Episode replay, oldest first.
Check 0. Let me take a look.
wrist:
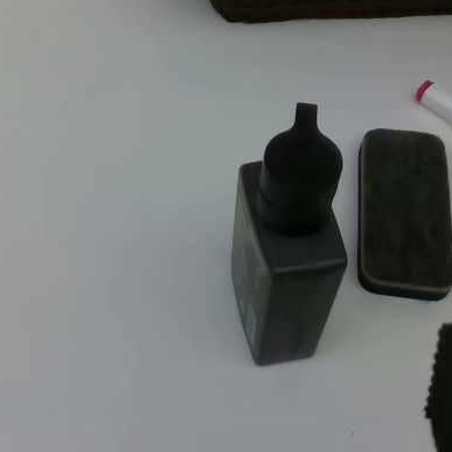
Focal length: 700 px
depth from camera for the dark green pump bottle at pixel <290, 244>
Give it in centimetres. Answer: About 30 centimeters
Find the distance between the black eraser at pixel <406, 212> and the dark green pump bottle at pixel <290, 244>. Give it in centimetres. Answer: About 14 centimeters
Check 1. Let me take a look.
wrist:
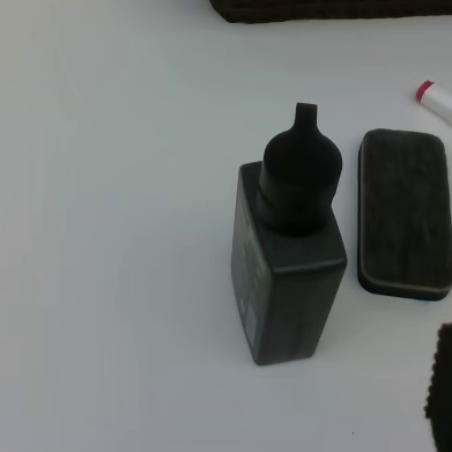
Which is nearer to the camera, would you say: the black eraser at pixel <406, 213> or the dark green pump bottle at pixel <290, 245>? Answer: The dark green pump bottle
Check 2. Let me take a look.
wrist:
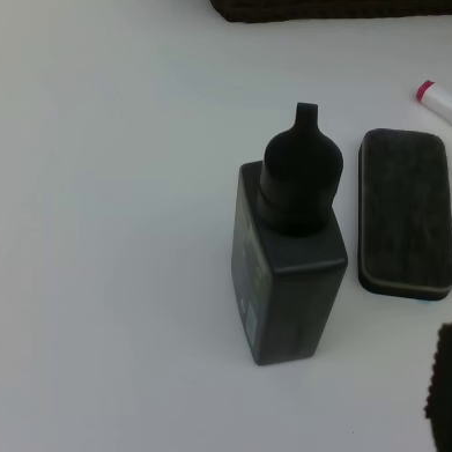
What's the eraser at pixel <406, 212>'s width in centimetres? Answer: About 5 centimeters
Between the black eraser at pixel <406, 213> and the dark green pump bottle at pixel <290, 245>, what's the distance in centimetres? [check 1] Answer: About 14 centimeters
